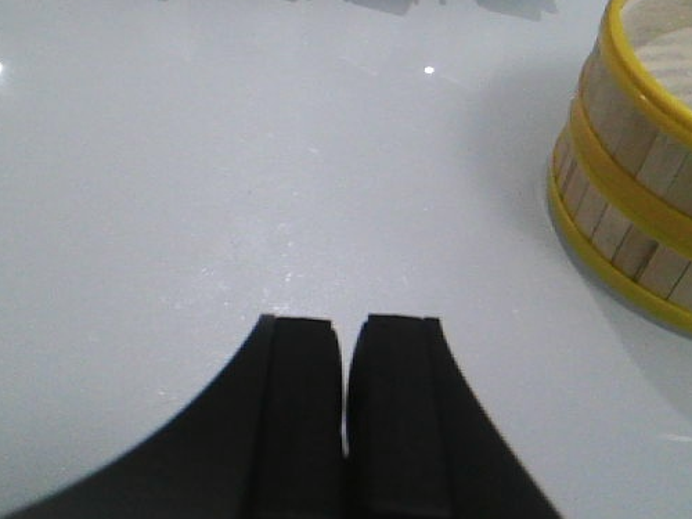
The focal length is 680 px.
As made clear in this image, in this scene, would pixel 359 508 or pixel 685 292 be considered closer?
pixel 359 508

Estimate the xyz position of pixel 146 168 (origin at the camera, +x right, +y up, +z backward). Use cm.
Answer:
(-13.7, 6.3, -46.3)

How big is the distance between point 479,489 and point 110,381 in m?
0.321

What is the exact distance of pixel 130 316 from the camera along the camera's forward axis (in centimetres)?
39.0

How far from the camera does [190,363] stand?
373 millimetres

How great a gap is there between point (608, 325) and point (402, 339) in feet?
1.054

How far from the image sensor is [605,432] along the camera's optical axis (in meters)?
0.356

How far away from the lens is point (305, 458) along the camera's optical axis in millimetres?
82

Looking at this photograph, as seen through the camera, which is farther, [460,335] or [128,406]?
[460,335]

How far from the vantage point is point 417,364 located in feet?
0.332

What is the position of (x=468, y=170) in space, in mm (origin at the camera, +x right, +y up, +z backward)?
(86, 62, -471)

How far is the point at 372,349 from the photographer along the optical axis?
105 millimetres

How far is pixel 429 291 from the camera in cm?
40.6

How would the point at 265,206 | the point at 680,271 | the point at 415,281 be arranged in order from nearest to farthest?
the point at 680,271 → the point at 415,281 → the point at 265,206

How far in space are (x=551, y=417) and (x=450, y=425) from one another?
0.293 m

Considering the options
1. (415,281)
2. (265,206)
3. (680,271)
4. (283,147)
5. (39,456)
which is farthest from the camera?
(283,147)

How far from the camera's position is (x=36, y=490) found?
0.329m

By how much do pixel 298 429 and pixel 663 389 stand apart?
0.338 m

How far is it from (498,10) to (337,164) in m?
0.249

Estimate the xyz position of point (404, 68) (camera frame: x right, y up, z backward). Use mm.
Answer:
(48, 155, -542)

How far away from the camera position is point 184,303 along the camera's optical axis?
396 mm

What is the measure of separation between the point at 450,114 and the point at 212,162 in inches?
7.17

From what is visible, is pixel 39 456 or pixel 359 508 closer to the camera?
pixel 359 508
